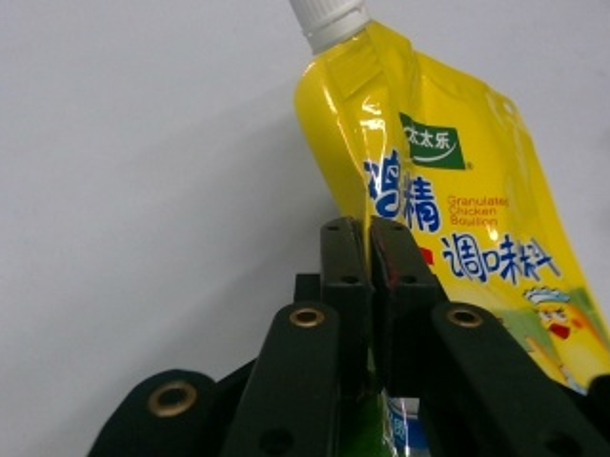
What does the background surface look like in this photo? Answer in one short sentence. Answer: It is a plain, smooth, pale grey surface.
Determine whether the point at column 517, row 96 is positioned farther from the camera than the pouch seen at column 477, row 219. Yes or no? Answer: Yes.
Quick check: how far is the point at column 517, row 96 from the point at column 239, row 39? Tell me briefly. Answer: Roughly 0.163 m in a straight line.
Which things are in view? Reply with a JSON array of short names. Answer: ["yellow seasoning pouch with white cap", "black gripper"]
What distance is there between the pouch seen at column 477, row 219 and the point at column 424, row 147? Tell me briefly. Answer: Straight line: 0.033 m.
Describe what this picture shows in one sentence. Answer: A black gripper is closed on a yellow pouch of chicken bouillon seasoning with a white cap, against a plain pale grey surface.
